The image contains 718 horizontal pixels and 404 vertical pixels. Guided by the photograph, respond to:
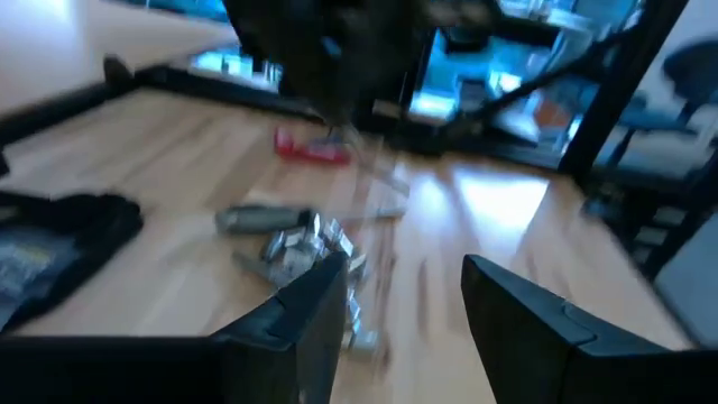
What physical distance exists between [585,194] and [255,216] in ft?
1.596

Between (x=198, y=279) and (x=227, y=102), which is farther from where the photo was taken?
(x=227, y=102)

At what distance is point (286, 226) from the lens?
35.9 centimetres

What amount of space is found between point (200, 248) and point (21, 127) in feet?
1.032

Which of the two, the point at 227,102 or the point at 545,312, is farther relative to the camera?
the point at 227,102

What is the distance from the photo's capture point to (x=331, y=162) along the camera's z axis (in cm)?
49.4

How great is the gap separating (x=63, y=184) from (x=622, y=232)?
65.4cm

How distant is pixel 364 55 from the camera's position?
0.219 m

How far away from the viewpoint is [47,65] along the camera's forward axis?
24.29 inches

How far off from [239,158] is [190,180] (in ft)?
0.249

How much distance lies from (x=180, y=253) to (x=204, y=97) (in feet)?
1.245

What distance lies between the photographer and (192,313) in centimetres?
26.9

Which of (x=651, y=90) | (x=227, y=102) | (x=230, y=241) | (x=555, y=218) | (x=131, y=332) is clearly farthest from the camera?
(x=651, y=90)

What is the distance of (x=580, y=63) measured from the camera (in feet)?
1.653

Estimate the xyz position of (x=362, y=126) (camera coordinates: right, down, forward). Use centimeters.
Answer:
(0.2, -13.2, 60.2)

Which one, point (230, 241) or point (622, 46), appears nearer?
point (230, 241)

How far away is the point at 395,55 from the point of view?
23.1 cm

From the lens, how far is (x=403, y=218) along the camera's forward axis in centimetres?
41.9

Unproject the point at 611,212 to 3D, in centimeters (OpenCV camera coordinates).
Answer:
(34.7, 1.0, 49.9)

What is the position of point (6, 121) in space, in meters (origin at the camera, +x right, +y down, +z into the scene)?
(-0.430, -0.102, 0.435)

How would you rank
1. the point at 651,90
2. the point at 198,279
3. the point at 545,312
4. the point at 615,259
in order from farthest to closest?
the point at 651,90
the point at 615,259
the point at 198,279
the point at 545,312

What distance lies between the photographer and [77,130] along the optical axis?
1.507ft

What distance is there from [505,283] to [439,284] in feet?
0.874
